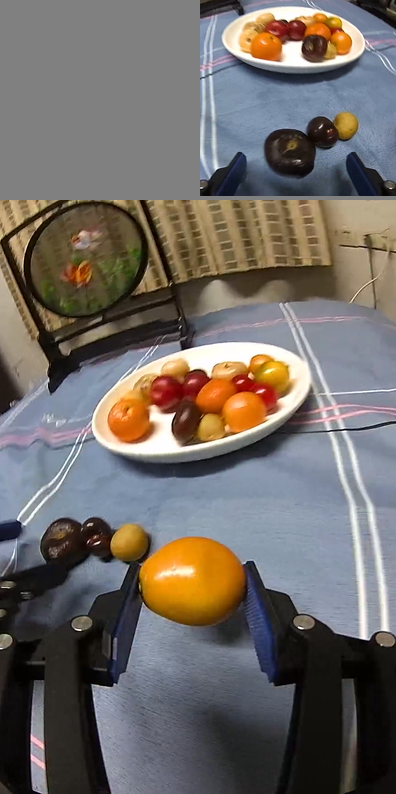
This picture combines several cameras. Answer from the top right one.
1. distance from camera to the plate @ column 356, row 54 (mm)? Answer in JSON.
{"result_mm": 203}
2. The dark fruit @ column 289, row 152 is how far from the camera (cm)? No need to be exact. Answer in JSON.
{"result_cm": 13}
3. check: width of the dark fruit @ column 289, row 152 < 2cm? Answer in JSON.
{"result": false}
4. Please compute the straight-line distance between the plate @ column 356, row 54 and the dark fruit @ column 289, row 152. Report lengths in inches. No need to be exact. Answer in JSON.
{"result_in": 7}
